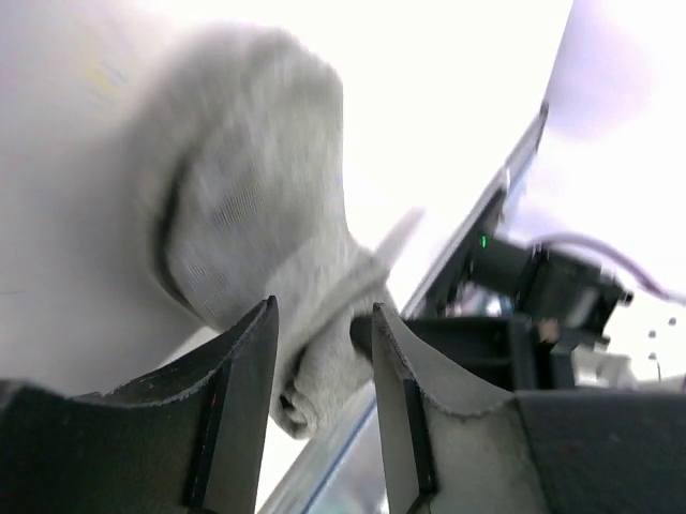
Determine the left-right offset of the tightly grey sock at [239, 138] from the fingertips. [cm]
Answer:
left by 2.5 centimetres
How far forward along the approach axis does the tightly grey sock at [239, 138] sit relative to the gripper's fingertips in cm?
Answer:
2.6 centimetres
